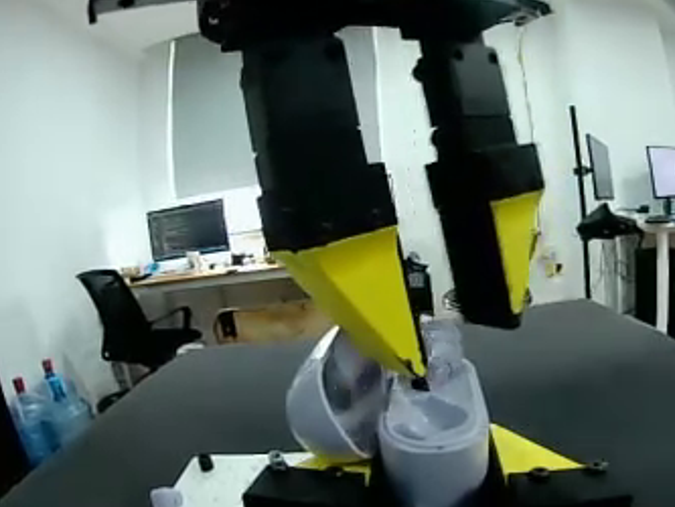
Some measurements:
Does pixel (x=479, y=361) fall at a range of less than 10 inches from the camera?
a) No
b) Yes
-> a
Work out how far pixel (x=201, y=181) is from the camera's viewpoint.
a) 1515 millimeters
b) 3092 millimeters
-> b
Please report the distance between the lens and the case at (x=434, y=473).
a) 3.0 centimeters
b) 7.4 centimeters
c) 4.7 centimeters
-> b
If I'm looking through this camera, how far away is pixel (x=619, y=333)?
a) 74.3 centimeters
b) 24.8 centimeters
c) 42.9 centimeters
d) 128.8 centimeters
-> c
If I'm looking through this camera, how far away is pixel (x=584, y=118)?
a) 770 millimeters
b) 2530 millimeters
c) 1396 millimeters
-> b
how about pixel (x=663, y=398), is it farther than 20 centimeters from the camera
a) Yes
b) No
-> a
